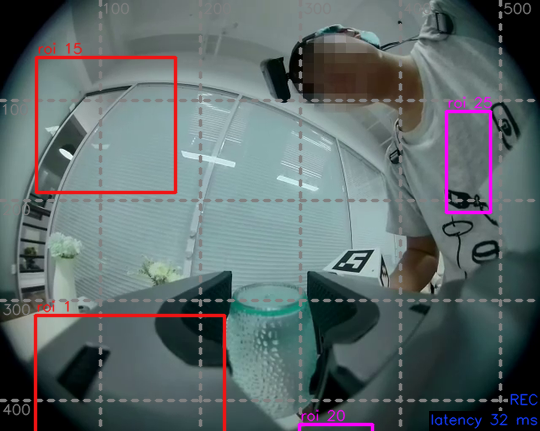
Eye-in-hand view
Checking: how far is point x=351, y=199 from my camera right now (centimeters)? Roughly 104.1 cm.
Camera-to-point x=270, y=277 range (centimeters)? Roughly 61.5 cm.
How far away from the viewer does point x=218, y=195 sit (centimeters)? Roughly 62.0 cm.
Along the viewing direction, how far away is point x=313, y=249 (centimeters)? Roughly 75.5 cm.
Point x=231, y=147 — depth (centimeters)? Roughly 71.7 cm.
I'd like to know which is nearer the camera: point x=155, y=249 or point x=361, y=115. Point x=155, y=249.
